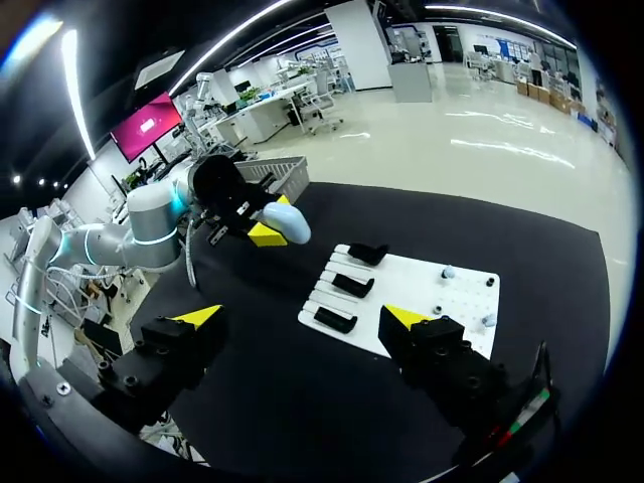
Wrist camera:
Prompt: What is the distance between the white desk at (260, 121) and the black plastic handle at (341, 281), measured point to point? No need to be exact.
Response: 4.11 m

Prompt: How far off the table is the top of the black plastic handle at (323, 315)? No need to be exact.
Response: 0.03 m

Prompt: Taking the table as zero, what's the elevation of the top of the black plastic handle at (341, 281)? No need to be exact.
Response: 0.03 m

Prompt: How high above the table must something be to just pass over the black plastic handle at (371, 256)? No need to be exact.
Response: 0.04 m

